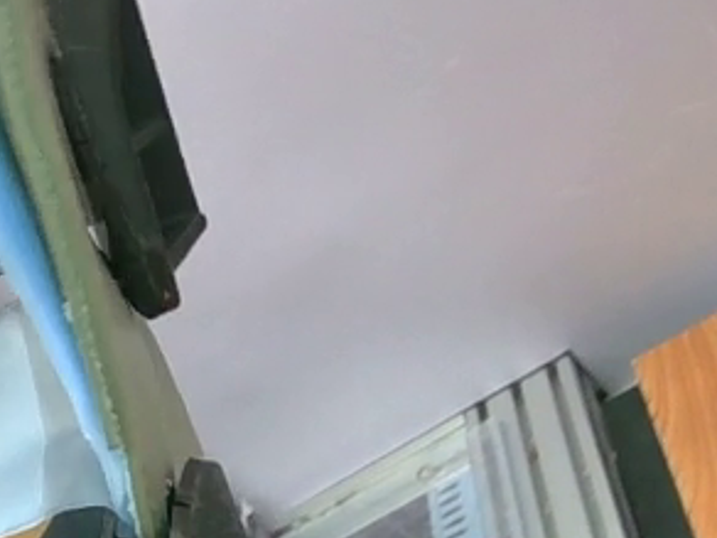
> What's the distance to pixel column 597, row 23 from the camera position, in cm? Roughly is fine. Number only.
64
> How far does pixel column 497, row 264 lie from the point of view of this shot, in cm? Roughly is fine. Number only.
74
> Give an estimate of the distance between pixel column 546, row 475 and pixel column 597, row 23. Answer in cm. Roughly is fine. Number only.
29
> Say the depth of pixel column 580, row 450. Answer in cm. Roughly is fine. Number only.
71
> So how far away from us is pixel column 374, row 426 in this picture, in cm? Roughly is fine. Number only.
82
